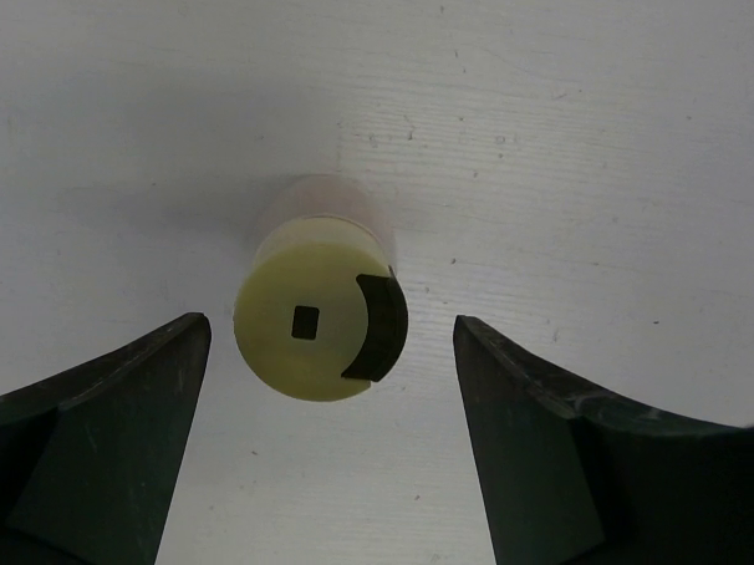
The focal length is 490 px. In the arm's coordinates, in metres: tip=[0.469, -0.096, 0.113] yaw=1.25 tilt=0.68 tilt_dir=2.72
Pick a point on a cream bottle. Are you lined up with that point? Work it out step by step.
Cream bottle: at (310, 329)
Spot straight below the gripper: (328, 325)
Error right in the image ≈ -0.005 m
Error up in the image ≈ 0.006 m
Image right, in the arm's axes = (cos(yaw), sin(yaw)) = (cos(1.25), sin(1.25)) = (0.315, 0.949)
Image up, in the arm's axes = (-sin(yaw), cos(yaw)) = (-0.949, 0.315)
Move = error right * image right + error up * image up = -0.005 * (0.315, 0.949) + 0.006 * (-0.949, 0.315) = (-0.007, -0.003) m
New position = tip + move = (0.469, -0.096) + (-0.007, -0.003) = (0.462, -0.099) m
Distance to move = sqrt((-0.007)^2 + (-0.003)^2) = 0.008 m
Lined up (within 0.02 m)? 0.008 < 0.02, so yes
